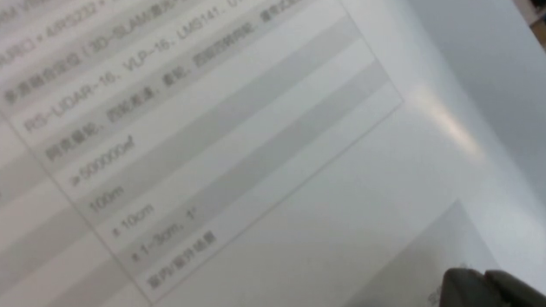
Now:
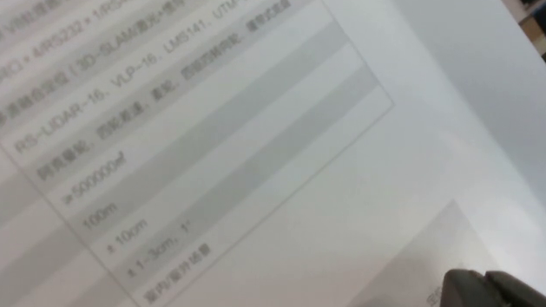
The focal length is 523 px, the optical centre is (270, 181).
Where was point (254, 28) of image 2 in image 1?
[268, 18]
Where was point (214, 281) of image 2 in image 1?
[218, 269]
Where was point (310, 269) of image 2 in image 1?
[313, 262]
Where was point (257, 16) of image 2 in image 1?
[271, 7]
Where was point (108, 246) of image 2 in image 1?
[114, 230]
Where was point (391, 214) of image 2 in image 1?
[396, 211]
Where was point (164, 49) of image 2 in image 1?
[177, 35]
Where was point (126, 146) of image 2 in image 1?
[135, 130]
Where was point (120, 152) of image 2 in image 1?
[129, 135]
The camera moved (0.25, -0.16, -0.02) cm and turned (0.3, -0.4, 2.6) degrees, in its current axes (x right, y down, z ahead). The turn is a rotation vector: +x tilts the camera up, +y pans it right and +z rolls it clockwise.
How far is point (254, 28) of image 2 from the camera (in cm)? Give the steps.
Same point in image 1: (268, 18)
Lens distortion: small
Without the rotation = (268, 18) rotated by (-0.3, 0.4, -2.6) degrees = (264, 21)
Shift in x = 264 - 254 = 10 px
Pixels from centre = 264 - 270 = -6 px
Depth = (focal length · move right - pixels from centre · move ahead) / shift = (523 · 0.25 - (-6) · (-0.02)) / 10 = (130.75 - 0.12) / 10 = 130.63 / 10 = 13.1 cm
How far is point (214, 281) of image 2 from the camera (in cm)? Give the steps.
Same point in image 1: (218, 269)
Lens distortion: small
Without the rotation = (218, 269) rotated by (-0.3, 0.4, -2.6) degrees = (226, 274)
Shift in x = 226 - 214 = 12 px
Pixels from centre = 226 - 270 = -44 px
Depth = (focal length · move right - pixels from centre · move ahead) / shift = (523 · 0.25 - (-44) · (-0.02)) / 12 = (130.75 - 0.88) / 12 = 129.87 / 12 = 10.8 cm
